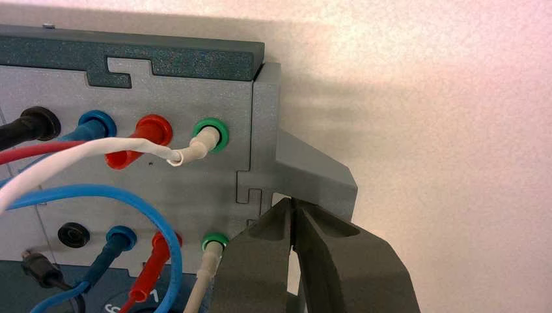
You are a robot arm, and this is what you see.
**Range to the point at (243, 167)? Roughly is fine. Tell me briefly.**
13 cm or so.

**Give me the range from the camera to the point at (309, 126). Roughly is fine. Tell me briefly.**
20 cm or so.

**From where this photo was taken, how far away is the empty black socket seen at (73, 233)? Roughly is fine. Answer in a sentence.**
That's 14 cm.

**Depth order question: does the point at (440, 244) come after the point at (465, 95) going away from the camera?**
Yes.

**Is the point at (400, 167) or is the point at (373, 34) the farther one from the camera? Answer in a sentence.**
The point at (400, 167) sits farther back.

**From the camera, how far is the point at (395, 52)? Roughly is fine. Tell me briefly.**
17 cm, roughly.

